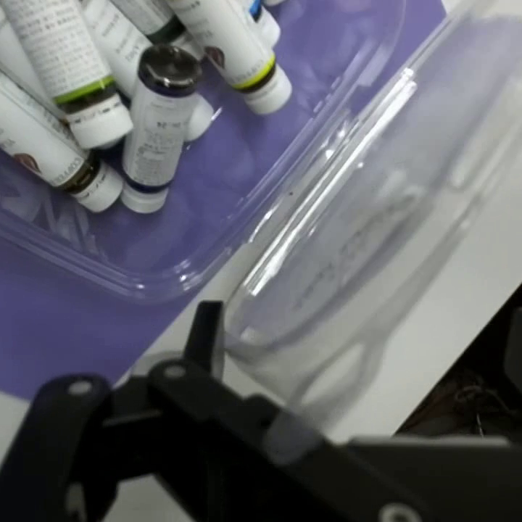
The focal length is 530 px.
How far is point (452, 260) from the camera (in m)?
0.463
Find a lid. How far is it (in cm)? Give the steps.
Location: (101, 124)
Opposite edges: (75, 136), (128, 114)
Apparent size = sqrt((128 - 75)^2 + (136 - 114)^2) = 57 px
Actual size ≈ 2.2 cm
Depth = focal length * actual size / apparent size = 530 * 2.2 / 57 = 20.5 cm
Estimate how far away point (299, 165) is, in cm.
32.0
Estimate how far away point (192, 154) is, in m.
0.277
